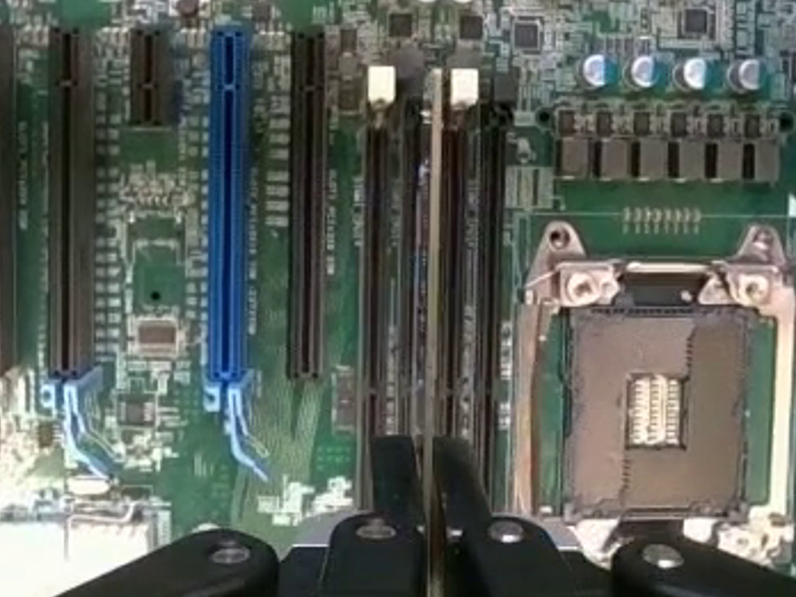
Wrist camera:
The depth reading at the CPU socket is 244 mm.
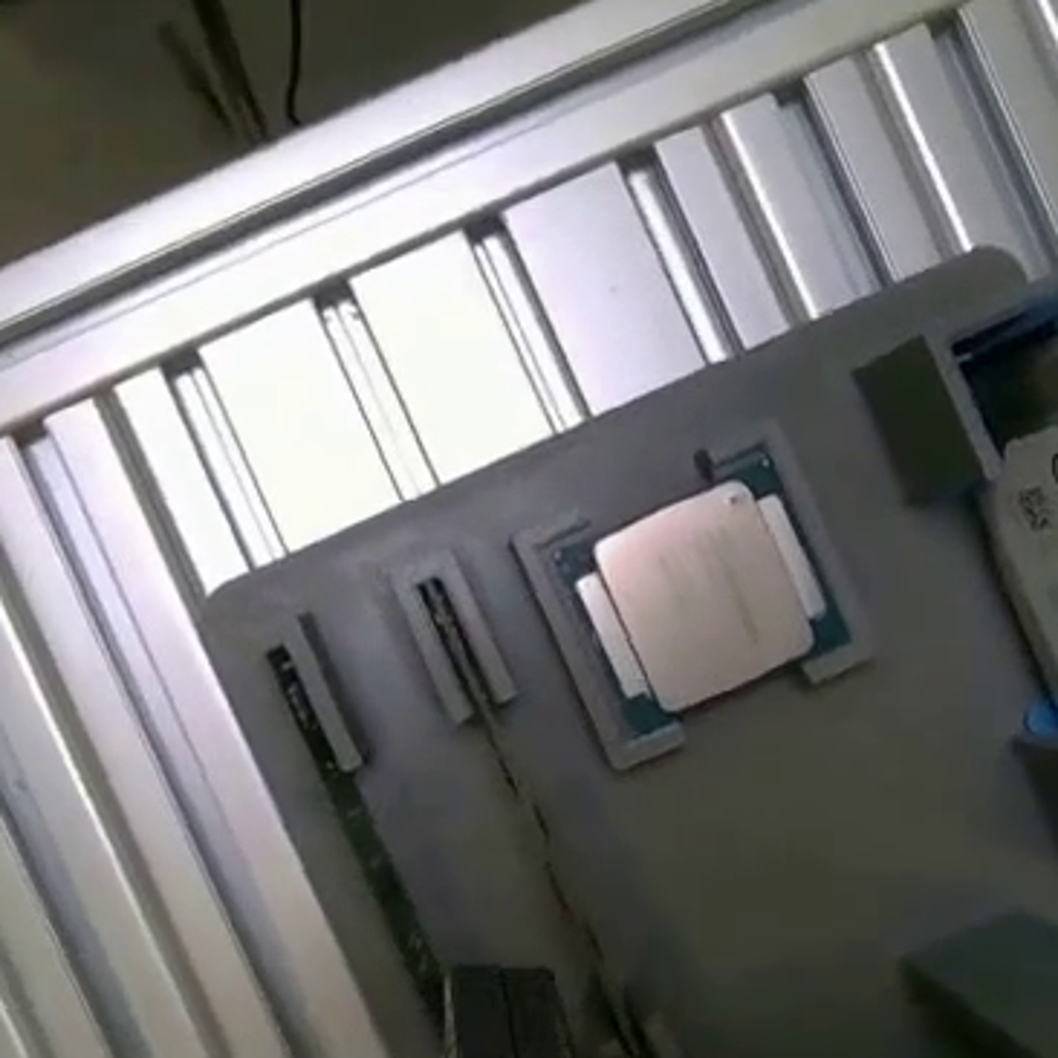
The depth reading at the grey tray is 263 mm.
